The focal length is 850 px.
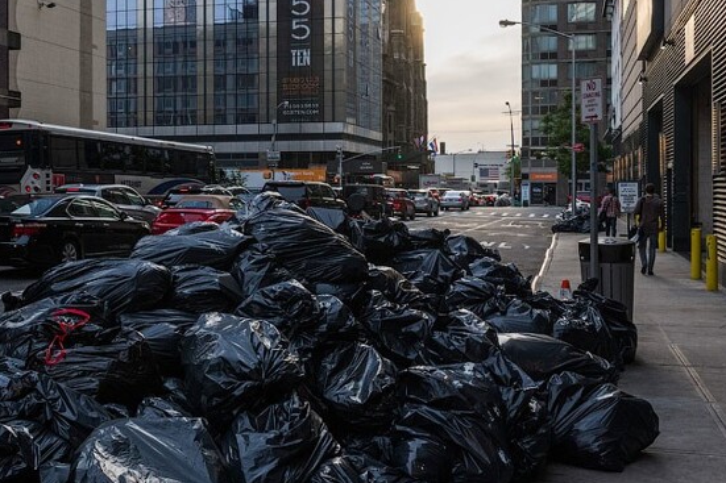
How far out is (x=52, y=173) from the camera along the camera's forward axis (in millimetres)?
25672

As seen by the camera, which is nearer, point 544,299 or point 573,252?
point 544,299

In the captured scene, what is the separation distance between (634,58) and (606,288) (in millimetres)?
28068

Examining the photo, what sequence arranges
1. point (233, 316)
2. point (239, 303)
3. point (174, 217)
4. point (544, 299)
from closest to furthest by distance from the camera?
point (233, 316), point (239, 303), point (544, 299), point (174, 217)

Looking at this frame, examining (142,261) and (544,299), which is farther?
(544,299)

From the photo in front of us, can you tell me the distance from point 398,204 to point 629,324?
107 ft

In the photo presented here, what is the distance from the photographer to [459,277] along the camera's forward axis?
27.4 feet

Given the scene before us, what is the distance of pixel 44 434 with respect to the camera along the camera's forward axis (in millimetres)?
3569

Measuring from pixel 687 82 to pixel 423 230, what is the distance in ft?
41.6

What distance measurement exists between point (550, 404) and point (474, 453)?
1226 millimetres

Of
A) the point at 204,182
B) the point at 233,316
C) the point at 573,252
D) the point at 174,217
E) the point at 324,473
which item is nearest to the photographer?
the point at 324,473

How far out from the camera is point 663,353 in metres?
8.77

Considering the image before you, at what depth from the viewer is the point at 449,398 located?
14.7 ft

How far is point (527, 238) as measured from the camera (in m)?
29.6

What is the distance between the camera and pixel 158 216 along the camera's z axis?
18809mm

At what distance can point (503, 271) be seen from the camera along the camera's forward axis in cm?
871

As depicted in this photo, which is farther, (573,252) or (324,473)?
(573,252)

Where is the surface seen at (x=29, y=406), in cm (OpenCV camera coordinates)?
(-149, 74, 367)

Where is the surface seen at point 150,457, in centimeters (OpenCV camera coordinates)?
(-79, 81, 312)

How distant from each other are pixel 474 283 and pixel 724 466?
10.1ft

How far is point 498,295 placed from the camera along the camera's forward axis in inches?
311

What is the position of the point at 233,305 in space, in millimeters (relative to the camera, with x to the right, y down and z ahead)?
(-843, 419, 5453)

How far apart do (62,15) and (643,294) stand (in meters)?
43.4
